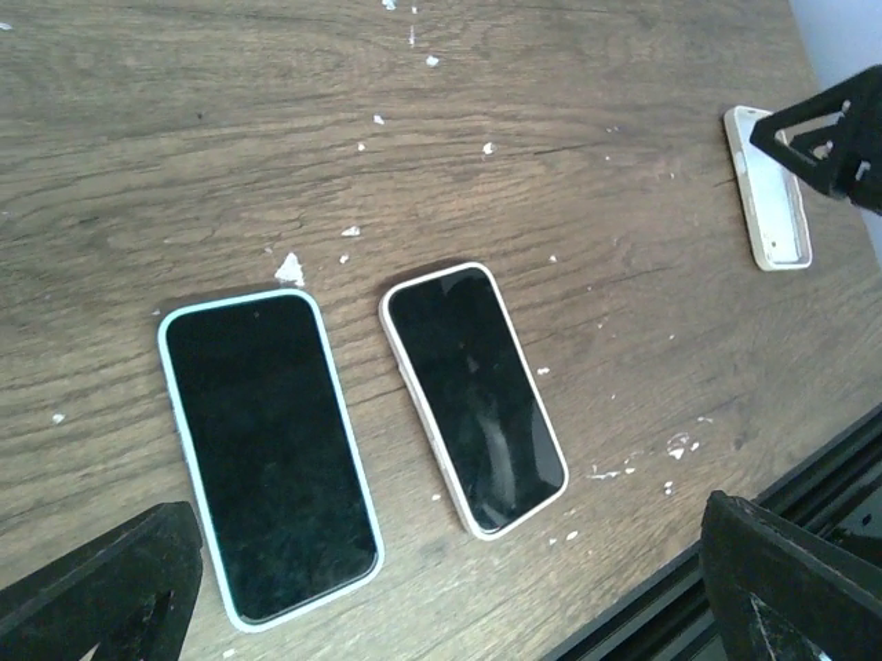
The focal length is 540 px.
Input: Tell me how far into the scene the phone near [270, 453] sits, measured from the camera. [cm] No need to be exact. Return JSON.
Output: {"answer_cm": 25}
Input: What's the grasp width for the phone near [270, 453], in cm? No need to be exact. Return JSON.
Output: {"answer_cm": 7}
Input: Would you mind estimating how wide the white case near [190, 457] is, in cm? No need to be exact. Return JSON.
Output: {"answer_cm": 7}
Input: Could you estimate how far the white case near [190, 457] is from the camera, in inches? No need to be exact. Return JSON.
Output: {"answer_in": 9}
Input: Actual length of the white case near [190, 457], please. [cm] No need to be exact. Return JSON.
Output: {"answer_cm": 15}
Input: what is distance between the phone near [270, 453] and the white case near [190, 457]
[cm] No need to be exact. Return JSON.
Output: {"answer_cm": 3}
